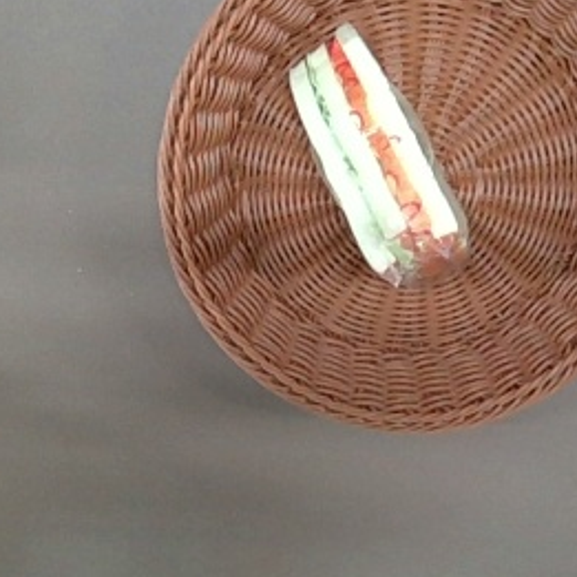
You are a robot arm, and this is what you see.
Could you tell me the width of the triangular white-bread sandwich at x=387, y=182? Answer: Roughly 5.5 cm
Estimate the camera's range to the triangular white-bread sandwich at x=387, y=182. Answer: Roughly 42.8 cm
